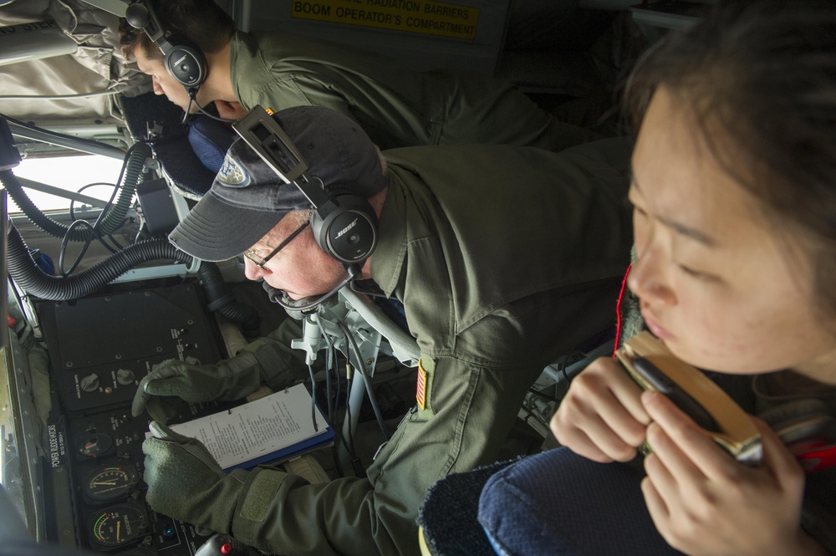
the bose headset at (x=328, y=213) camera distance: 962 mm.
estimated depth of the man's gray baseball cap: 993 mm.
closer one (the printed checklist paper, point (x=364, y=180)): Point (x=364, y=180).
depth at point (x=612, y=236): 1095 mm.
deeper of point (x=699, y=62) and the black hose at (x=116, y=270): The black hose at (x=116, y=270).
the gray tactical glove at (x=214, y=378) depth estimate: 1237 mm.
